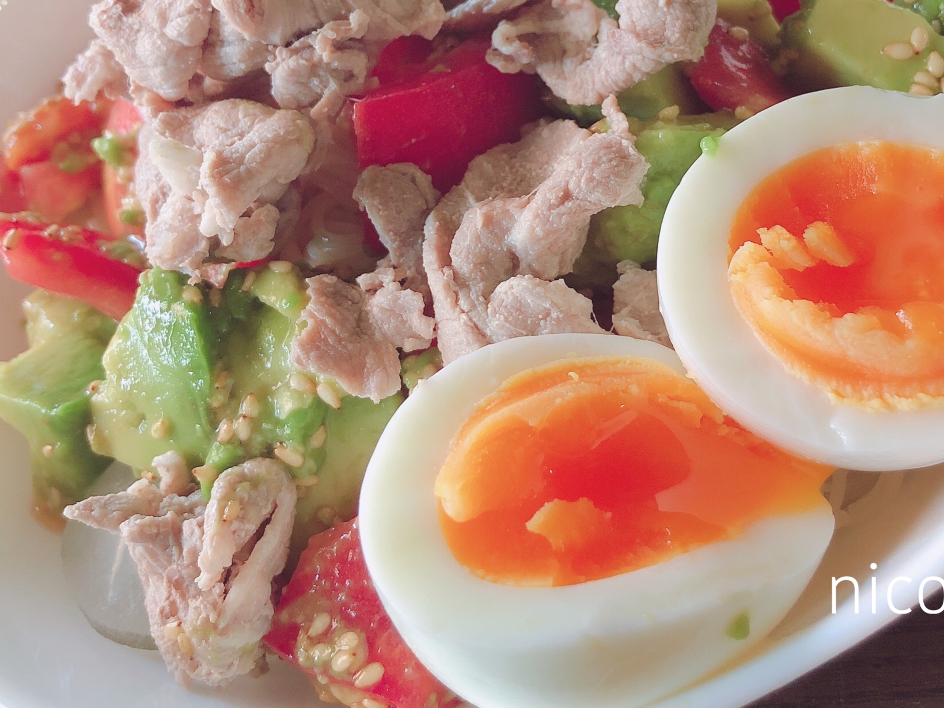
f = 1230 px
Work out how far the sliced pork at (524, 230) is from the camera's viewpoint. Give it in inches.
The camera is 5.6 in from the sliced pork at (524, 230).
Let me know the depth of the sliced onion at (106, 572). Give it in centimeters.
I'd say 15.5 cm.
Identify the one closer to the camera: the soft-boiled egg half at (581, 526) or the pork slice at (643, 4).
Closer: the soft-boiled egg half
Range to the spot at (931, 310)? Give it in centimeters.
It's about 12.5 cm away.
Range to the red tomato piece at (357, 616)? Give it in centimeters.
Depth: 14.1 cm.
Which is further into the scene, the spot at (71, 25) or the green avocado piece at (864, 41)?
It's the spot at (71, 25).
